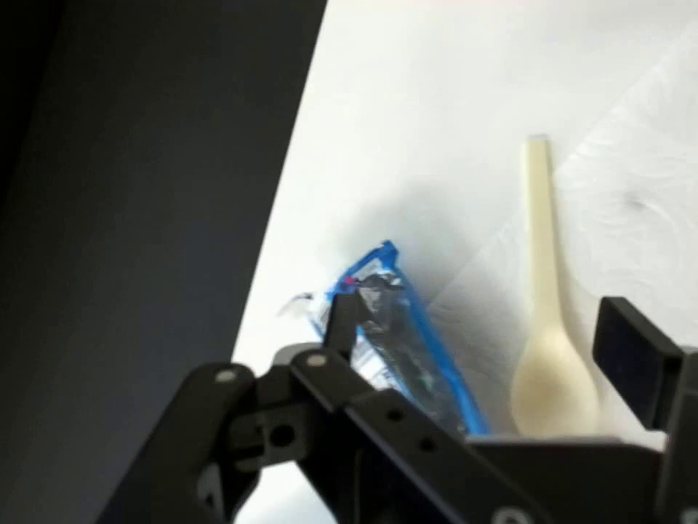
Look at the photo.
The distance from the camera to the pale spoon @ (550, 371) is 0.233 meters.
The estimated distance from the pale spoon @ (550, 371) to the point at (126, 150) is 0.540 meters.
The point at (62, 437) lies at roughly 0.575 meters from the camera.
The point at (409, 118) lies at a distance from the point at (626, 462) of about 0.226 meters.
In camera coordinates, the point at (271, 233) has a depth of 0.299 meters.
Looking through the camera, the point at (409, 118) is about 0.284 meters away.
